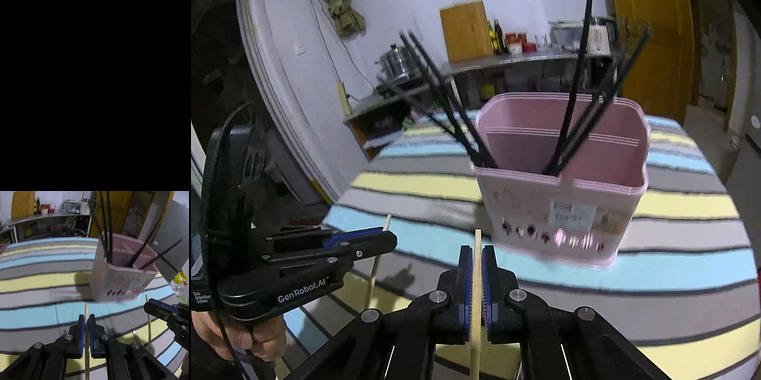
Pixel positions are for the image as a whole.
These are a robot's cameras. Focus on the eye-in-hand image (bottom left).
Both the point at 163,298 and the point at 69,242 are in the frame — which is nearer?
the point at 163,298

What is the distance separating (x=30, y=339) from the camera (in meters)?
0.144

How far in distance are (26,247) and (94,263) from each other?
348mm

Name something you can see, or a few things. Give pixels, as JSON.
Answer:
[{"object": "pale wooden chopstick", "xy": [87, 350]}, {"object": "wooden board", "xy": [23, 202]}]

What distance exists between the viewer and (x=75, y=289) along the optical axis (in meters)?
0.252

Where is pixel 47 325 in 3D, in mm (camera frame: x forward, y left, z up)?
(174, 94, -81)

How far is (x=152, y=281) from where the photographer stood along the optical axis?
0.364 m

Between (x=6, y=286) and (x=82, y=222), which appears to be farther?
(x=82, y=222)

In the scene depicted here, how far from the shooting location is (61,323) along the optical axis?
186 millimetres

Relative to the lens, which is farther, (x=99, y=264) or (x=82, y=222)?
(x=82, y=222)

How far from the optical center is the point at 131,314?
0.241 m

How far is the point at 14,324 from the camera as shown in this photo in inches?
5.86

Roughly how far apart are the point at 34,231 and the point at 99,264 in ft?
4.632

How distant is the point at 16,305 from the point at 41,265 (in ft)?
0.484

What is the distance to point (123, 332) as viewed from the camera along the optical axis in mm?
204

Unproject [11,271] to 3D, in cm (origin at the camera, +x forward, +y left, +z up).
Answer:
(23.3, 26.1, 5.0)

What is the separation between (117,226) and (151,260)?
1.997 metres

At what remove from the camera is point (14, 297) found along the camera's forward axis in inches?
7.39
